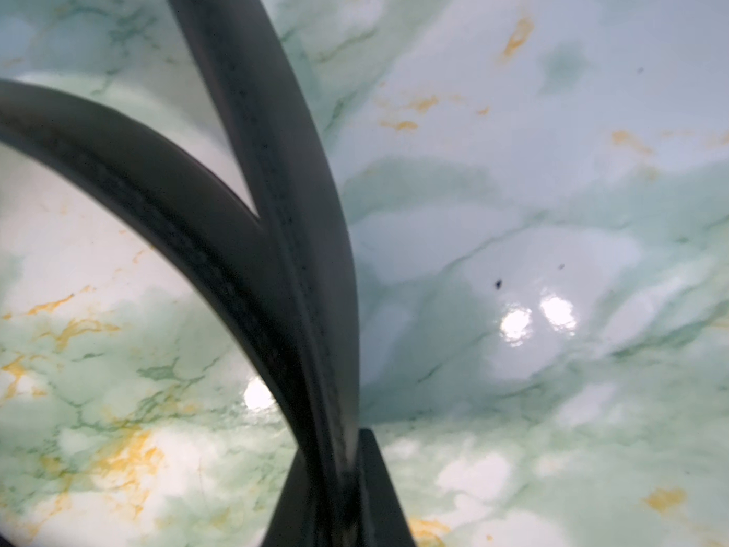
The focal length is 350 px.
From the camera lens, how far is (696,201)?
90 mm

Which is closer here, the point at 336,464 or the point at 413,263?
the point at 336,464

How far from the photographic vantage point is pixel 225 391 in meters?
0.111

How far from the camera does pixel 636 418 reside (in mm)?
107

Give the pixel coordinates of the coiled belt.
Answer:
[275,248]

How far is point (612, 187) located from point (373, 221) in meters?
0.057

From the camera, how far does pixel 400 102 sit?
0.085 meters

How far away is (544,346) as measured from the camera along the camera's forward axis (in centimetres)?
10.2

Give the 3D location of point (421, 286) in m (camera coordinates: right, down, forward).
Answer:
(0.015, 0.003, 0.099)

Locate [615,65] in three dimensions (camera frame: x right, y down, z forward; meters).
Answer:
(0.055, -0.043, 0.082)

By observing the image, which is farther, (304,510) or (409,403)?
(409,403)

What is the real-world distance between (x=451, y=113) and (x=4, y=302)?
149mm

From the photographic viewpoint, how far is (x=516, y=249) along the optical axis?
95 mm

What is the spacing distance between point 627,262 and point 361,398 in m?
0.077

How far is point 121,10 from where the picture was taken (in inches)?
3.15

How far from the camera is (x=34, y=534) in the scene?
5.15 inches

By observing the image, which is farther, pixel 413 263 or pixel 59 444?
pixel 59 444

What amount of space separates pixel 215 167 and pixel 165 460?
0.097m
